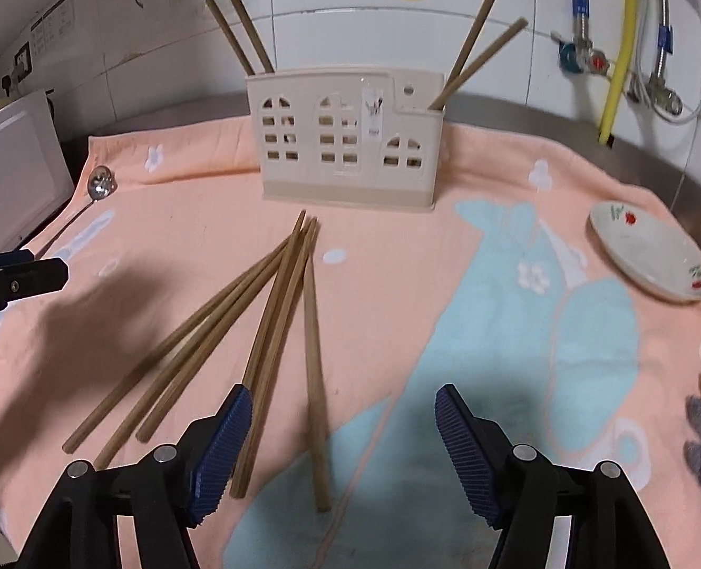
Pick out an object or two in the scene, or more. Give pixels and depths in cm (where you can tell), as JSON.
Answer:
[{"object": "towel", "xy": [447, 275], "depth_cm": 24.8}, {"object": "plate", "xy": [650, 257]}, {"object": "holder", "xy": [349, 138], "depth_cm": 28.4}]

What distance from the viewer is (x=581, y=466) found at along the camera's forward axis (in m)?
0.126

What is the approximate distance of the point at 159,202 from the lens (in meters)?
0.369

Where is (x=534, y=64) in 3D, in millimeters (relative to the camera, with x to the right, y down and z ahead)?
(231, -281, 288)

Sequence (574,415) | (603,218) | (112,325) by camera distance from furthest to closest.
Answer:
(603,218) → (112,325) → (574,415)

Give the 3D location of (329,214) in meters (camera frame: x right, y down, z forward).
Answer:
(-0.021, -0.070, 0.320)

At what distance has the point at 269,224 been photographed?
30.7cm

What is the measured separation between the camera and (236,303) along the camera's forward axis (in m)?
0.220

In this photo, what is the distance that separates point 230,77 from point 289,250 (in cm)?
30.8

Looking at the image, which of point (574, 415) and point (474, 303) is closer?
point (574, 415)

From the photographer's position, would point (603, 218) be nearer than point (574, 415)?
No

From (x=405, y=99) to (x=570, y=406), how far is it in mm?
310

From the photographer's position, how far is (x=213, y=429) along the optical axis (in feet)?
0.263

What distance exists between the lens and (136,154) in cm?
41.9

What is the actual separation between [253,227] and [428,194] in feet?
0.580

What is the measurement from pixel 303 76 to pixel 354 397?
0.867 feet

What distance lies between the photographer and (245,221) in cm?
31.3

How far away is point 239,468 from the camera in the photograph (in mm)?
135
